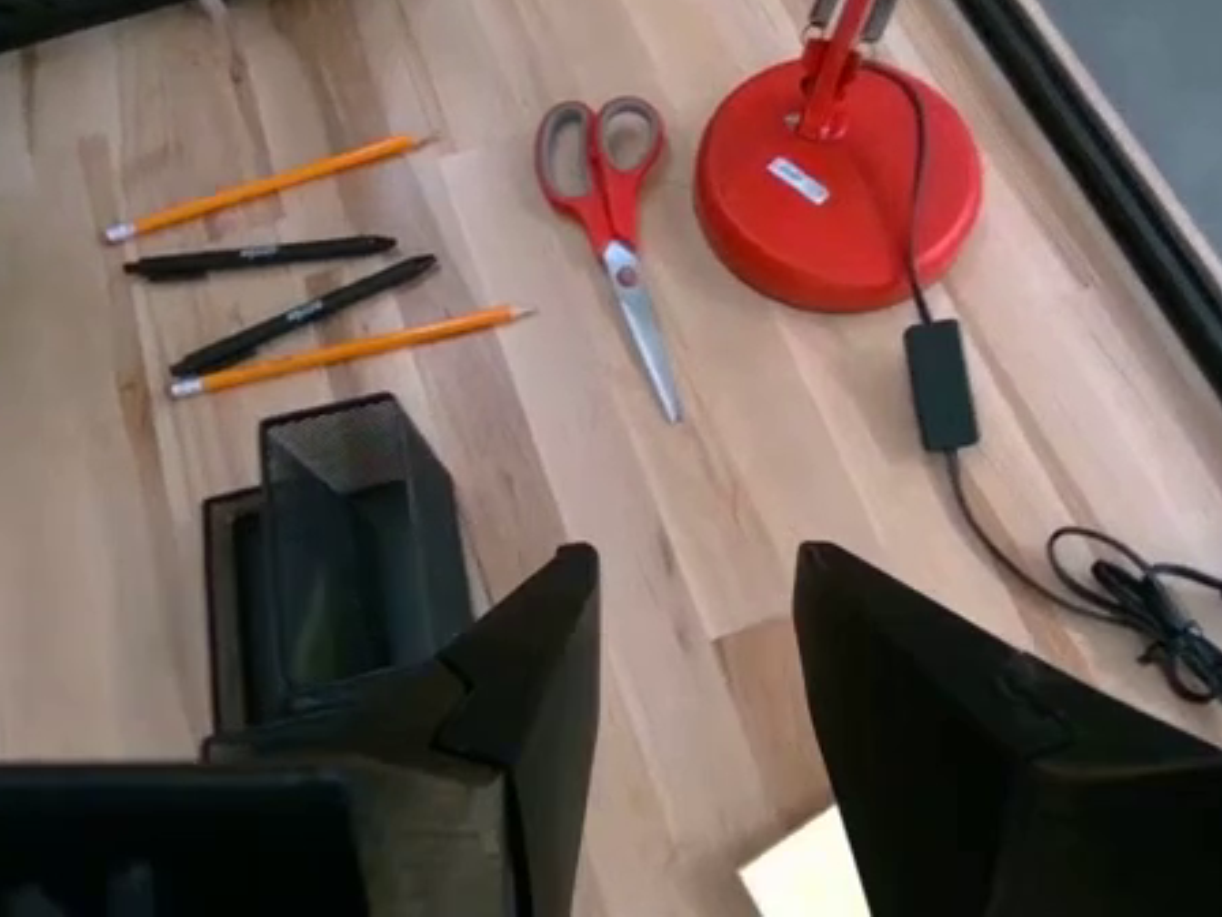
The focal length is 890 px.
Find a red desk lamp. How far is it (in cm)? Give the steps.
Location: (811, 165)
Endpoints: (698, 168), (944, 98)
Size in the image = √((944 − 698)² + (168 − 98)²) = 256 px
Real size ≈ 13.6 cm
Depth = focal length × real size / size in the image = 890 × 13.6 / 256 = 47.3 cm
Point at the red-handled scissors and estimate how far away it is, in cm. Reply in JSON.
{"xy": [598, 148], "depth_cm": 47.5}
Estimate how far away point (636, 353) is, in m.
0.447
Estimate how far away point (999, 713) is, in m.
0.064
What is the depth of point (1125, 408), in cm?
42.9
